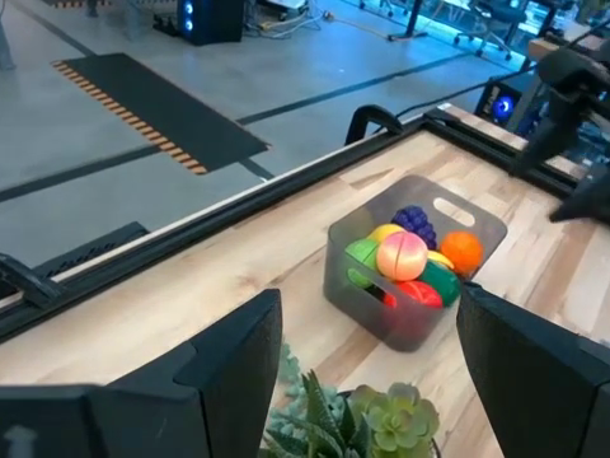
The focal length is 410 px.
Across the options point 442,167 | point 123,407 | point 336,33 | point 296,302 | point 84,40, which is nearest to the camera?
point 123,407

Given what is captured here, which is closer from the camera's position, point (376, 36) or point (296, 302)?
point (296, 302)

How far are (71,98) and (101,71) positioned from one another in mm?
437

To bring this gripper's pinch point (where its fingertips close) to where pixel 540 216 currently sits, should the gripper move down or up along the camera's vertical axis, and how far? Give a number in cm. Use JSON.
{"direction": "up", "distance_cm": 4.0}

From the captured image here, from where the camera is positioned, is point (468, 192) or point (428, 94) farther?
point (428, 94)

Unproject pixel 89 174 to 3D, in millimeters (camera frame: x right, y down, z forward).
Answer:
(-974, -245, 1923)

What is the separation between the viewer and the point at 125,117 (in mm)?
2359

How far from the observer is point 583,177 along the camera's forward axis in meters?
0.75

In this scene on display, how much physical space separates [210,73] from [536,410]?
128.17 inches

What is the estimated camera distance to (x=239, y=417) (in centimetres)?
7.3

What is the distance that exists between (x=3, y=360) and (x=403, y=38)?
5.11 metres

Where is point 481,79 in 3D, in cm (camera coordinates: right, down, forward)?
(179.3, -151.8, 407.7)

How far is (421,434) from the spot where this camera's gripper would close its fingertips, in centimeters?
20.7

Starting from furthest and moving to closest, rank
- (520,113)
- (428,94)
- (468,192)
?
(428,94), (520,113), (468,192)

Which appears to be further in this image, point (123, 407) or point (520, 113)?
point (520, 113)

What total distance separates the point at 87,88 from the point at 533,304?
2.77 metres

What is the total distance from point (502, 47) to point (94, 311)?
5440 millimetres

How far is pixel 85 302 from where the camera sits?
1.302 ft

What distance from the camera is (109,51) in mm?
3021

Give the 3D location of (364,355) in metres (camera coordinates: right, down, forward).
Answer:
(0.059, 0.124, 0.400)

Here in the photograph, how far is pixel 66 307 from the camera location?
387 mm

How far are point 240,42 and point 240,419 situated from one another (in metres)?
3.97

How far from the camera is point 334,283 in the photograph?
1.390 feet

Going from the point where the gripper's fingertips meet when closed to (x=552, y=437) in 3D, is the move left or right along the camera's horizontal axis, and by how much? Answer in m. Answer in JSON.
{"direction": "right", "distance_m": 0.024}

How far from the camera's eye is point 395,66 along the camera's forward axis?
3.86 meters

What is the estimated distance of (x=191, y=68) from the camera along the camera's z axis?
9.999 feet

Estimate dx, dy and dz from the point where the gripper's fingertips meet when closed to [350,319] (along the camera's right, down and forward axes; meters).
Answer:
(0.031, 0.075, 0.321)
